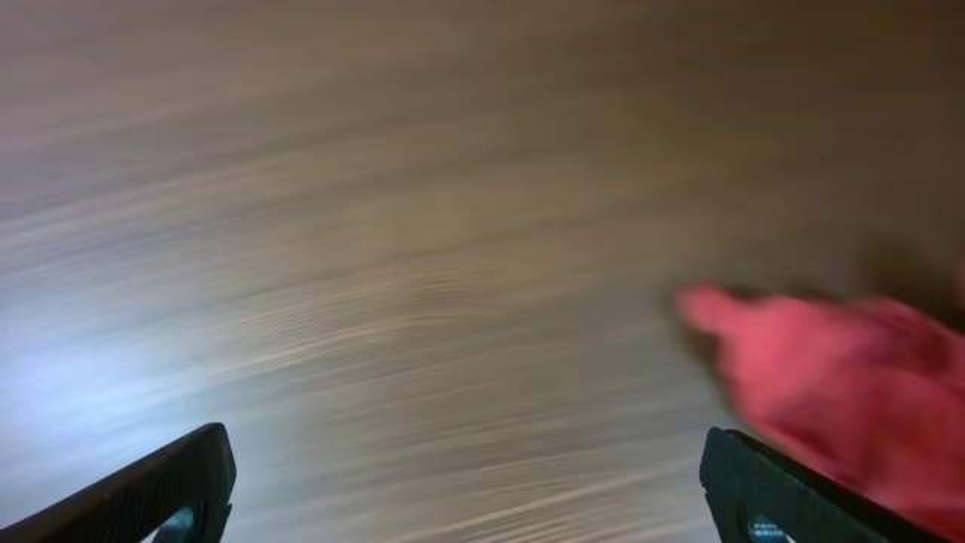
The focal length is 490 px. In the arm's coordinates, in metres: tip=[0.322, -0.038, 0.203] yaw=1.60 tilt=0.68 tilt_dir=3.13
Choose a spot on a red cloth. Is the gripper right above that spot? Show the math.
Red cloth: pixel (842, 371)
Going straight down, the gripper lands at: (467, 411)
Offset right in the image ≈ 0.226 m
Offset up in the image ≈ 0.024 m
Image right, in the arm's axes = (cos(yaw), sin(yaw)) = (cos(1.60), sin(1.60)) = (-0.029, 1.000)
Image up, in the arm's axes = (-sin(yaw), cos(yaw)) = (-1.000, -0.029)
Move = offset right × image right + offset up × image up = 0.226 × (-0.029, 1.000) + 0.024 × (-1.000, -0.029) = (-0.031, 0.225) m
Goal = tip + move = (0.322, -0.038) + (-0.031, 0.225) = (0.291, 0.187) m
Distance to move = √((-0.031)² + 0.225²) = 0.227 m
Lined up (within 0.02 m)? 0.227 ≥ 0.02, so no
